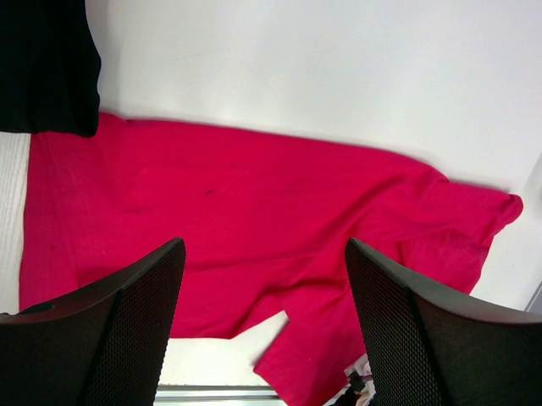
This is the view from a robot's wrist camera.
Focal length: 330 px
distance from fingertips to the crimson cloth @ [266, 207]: 9.7 inches
